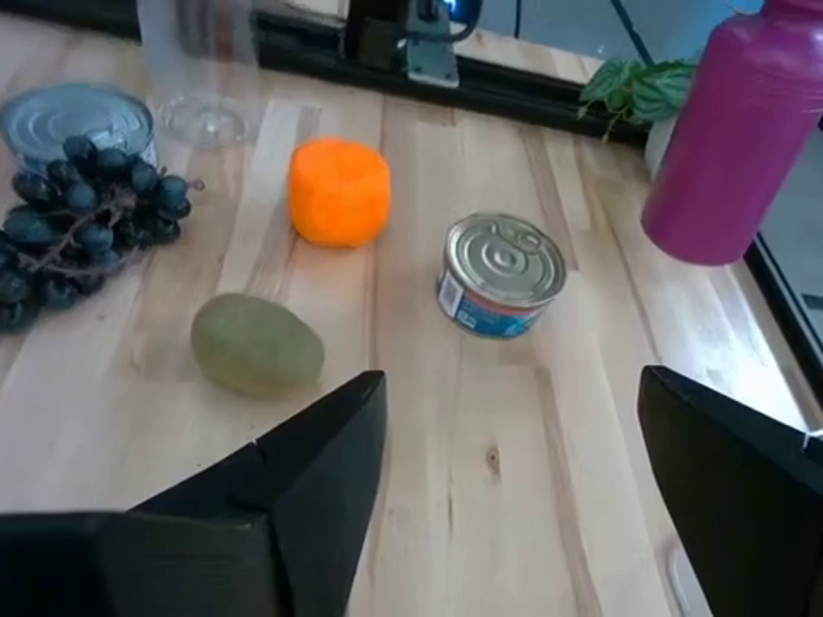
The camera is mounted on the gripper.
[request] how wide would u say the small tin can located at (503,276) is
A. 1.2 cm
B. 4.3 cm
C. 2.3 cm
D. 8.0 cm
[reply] D.
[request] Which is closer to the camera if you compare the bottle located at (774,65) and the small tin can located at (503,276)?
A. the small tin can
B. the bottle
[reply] B.
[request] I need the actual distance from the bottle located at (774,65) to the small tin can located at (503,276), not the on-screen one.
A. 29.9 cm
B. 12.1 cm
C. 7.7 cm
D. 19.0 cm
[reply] D.
